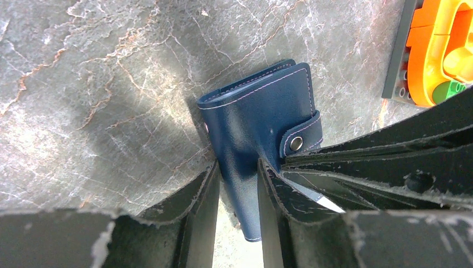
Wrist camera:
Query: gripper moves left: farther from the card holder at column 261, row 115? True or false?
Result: True.
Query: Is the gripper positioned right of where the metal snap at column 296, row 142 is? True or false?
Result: False.
